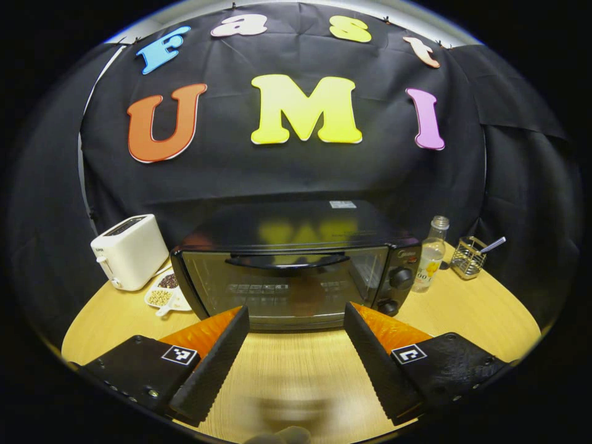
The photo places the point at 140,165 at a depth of 19 inches.
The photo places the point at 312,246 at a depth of 9 inches.
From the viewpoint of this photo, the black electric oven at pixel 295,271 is 8 inches away.
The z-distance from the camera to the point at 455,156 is 23 inches.
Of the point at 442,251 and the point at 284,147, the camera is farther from the point at 284,147.
